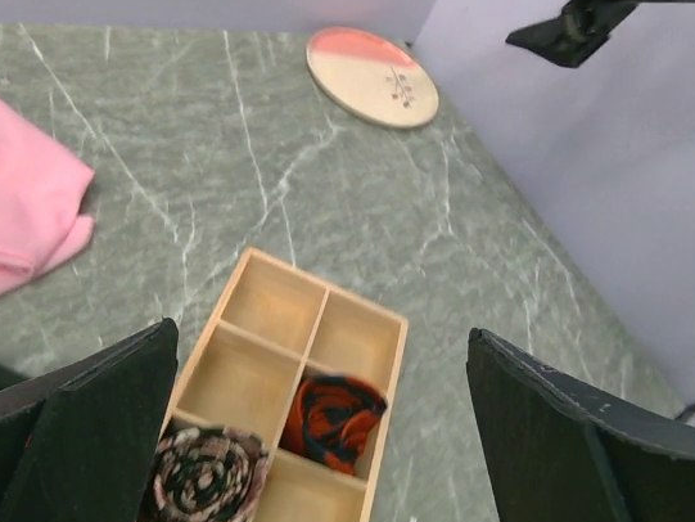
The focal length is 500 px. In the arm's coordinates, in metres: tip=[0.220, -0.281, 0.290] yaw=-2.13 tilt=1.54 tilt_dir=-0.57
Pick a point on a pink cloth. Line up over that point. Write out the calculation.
Pink cloth: at (7, 184)
Going straight down, the gripper lands at: (190, 500)
Offset right in the image ≈ -0.192 m
Offset up in the image ≈ 0.234 m
Image right, in the arm's axes = (cos(yaw), sin(yaw)) = (cos(-2.13), sin(-2.13)) = (-0.531, -0.848)
Image up, in the arm's axes = (-sin(yaw), cos(yaw)) = (0.848, -0.531)
Move = offset right × image right + offset up × image up = -0.192 × (-0.531, -0.848) + 0.234 × (0.848, -0.531) = (0.300, 0.039) m
New position = tip + move = (0.220, -0.281) + (0.300, 0.039) = (0.520, -0.242) m
Distance to move = √(0.300² + 0.039²) = 0.303 m
Lined up before the move (within 0.02 m)? 0.303 ≥ 0.02, so no
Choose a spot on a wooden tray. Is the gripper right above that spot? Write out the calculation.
Wooden tray: at (281, 324)
Going straight down, the gripper lands at: (190, 500)
Offset right in the image ≈ 0.059 m
Offset up in the image ≈ 0.170 m
Image right, in the arm's axes = (cos(yaw), sin(yaw)) = (cos(-2.13), sin(-2.13)) = (-0.531, -0.848)
Image up, in the arm's axes = (-sin(yaw), cos(yaw)) = (0.848, -0.531)
Move = offset right × image right + offset up × image up = 0.059 × (-0.531, -0.848) + 0.170 × (0.848, -0.531) = (0.113, -0.140) m
New position = tip + move = (0.220, -0.281) + (0.113, -0.140) = (0.333, -0.421) m
Distance to move = √(0.113² + (-0.140)²) = 0.180 m
Lined up (within 0.02 m)? 0.180 ≥ 0.02, so no
